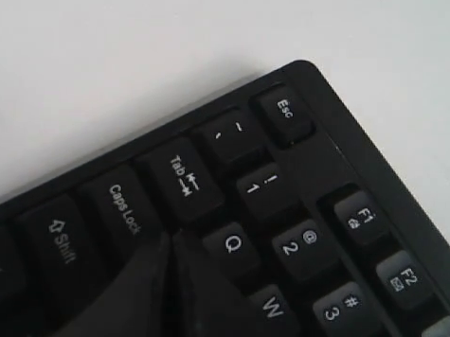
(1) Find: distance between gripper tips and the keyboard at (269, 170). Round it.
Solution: 0.05 meters
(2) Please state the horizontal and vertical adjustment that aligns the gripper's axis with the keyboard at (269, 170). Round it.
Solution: right: 0.03 meters; up: 0.02 meters
